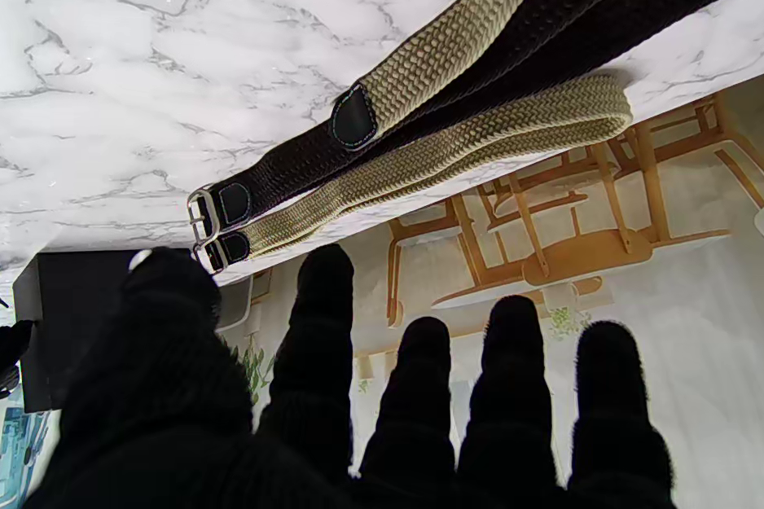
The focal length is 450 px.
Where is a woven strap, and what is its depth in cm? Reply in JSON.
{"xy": [586, 104], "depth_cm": 30.1}
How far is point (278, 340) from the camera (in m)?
0.922
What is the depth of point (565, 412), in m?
0.623
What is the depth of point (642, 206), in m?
0.629
